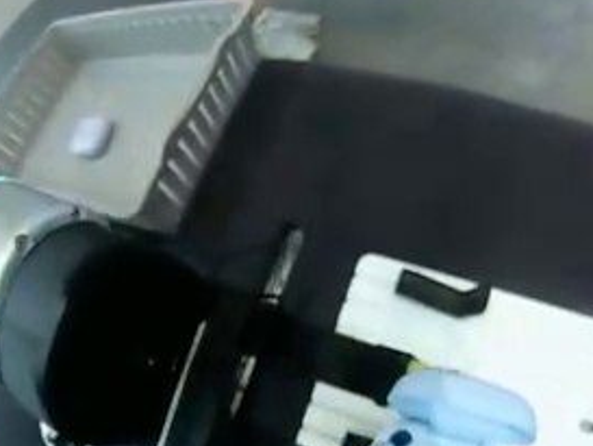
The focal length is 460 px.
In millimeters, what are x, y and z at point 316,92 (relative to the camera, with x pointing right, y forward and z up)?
(15, 436, 127)

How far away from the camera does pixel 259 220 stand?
1.283 feet

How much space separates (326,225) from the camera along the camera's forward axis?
0.372 m

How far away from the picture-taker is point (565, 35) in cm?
127.1

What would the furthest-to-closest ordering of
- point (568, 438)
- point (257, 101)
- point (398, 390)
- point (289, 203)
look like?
point (257, 101) → point (289, 203) → point (568, 438) → point (398, 390)

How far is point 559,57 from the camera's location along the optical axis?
4.059 feet

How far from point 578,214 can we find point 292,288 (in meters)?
0.237

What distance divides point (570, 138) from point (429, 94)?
133mm

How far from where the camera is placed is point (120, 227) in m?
0.438

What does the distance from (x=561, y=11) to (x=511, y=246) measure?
1474 mm

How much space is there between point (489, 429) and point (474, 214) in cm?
24.8

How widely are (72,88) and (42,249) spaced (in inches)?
21.70

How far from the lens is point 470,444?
0.406ft

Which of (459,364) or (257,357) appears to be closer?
(257,357)

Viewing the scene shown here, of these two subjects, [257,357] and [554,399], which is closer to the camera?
[257,357]

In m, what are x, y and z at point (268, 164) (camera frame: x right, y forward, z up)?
(-0.026, 0.413, 0.053)

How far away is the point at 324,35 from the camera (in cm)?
151.6

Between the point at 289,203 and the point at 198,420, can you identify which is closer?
the point at 198,420

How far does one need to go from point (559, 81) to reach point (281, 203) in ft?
3.963

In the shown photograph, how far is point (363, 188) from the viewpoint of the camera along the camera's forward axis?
1.236 feet

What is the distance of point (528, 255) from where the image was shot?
31.5cm

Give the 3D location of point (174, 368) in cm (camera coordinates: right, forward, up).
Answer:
(-4.6, 15.9, -5.1)

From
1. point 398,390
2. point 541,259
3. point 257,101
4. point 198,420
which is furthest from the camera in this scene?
point 257,101
